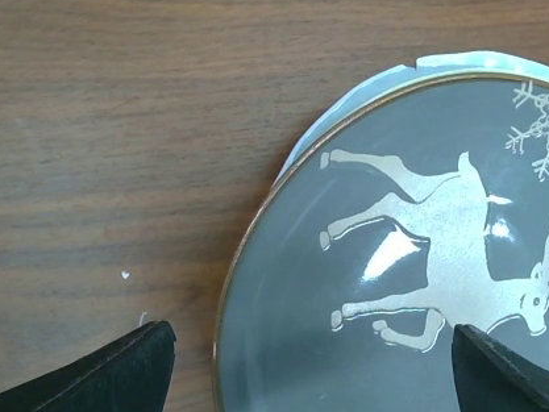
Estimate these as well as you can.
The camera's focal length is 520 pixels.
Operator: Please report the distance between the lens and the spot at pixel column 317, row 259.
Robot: Somewhere near 0.188 meters.
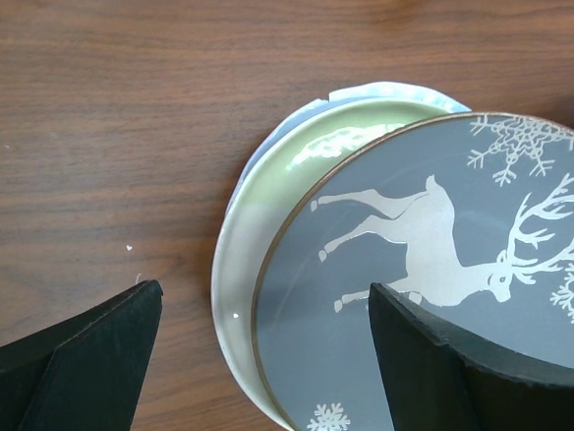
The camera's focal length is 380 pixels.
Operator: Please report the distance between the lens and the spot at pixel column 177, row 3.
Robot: Somewhere near 0.243 meters.
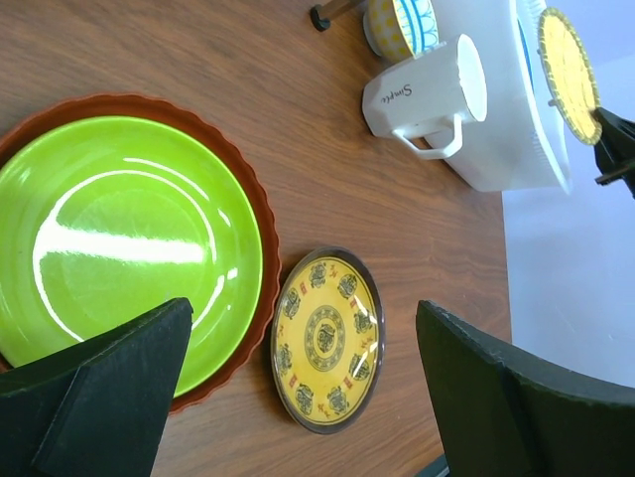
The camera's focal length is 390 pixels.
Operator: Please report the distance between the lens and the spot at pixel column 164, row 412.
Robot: Somewhere near 0.121 meters.
